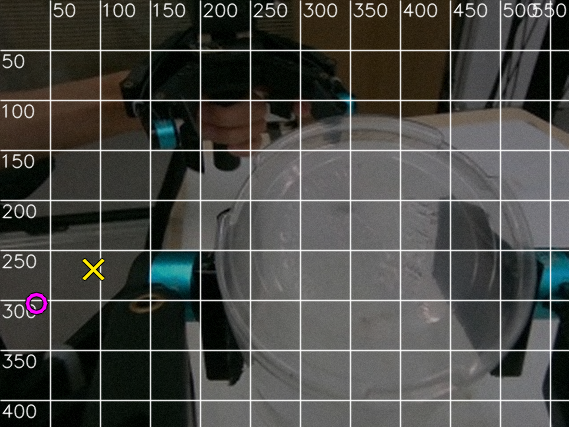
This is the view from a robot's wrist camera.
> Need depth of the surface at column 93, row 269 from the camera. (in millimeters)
1334 millimeters, roughly.
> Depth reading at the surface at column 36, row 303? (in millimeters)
1221 millimeters from the camera.
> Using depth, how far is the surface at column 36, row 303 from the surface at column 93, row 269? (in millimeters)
My estimate is 183 millimeters.
